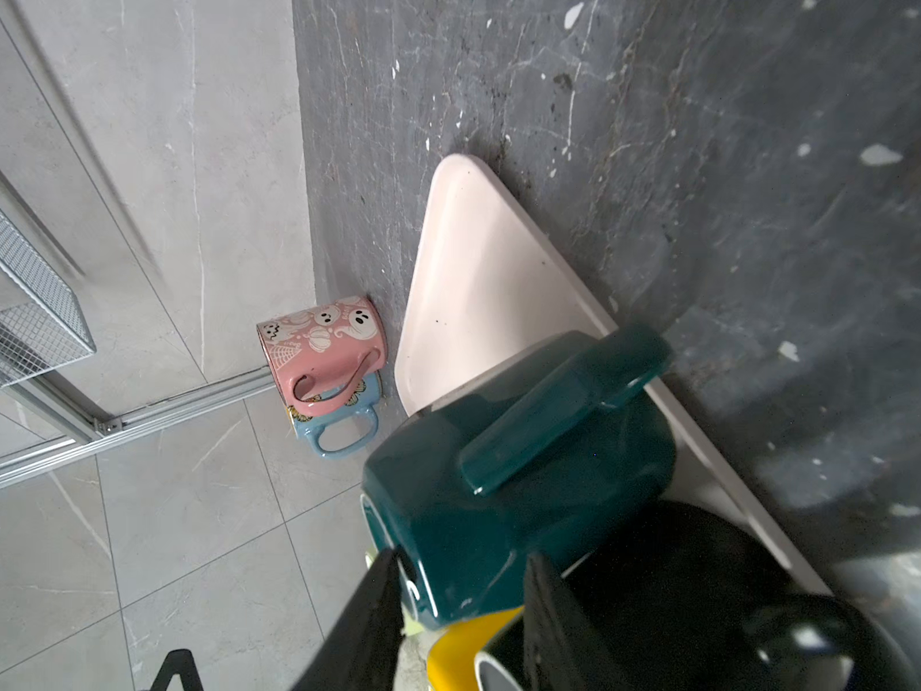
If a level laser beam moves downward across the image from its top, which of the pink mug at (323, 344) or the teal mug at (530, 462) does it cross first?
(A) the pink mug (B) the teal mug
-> (A)
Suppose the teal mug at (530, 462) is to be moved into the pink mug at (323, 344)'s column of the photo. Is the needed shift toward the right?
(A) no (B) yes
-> (A)
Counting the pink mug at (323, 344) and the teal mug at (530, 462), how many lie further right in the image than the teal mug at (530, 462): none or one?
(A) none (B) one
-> (A)
